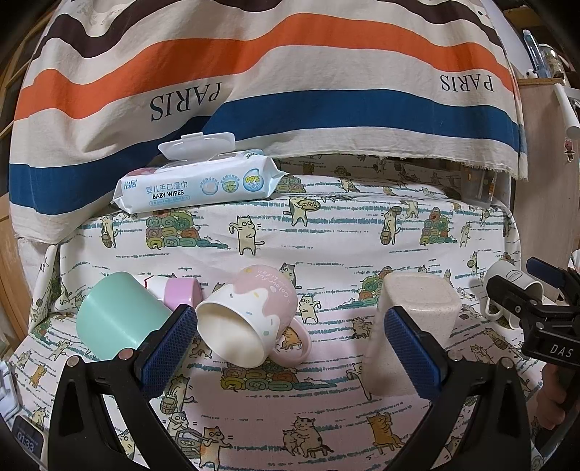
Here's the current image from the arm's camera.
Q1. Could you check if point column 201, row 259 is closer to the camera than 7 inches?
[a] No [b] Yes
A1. a

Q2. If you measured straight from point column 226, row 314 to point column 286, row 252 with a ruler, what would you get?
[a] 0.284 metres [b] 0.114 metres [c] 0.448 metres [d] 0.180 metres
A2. b

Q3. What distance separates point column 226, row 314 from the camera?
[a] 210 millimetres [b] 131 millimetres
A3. a

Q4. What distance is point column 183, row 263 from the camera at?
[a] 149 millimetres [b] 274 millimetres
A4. b

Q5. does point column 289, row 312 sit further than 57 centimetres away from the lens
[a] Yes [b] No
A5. b

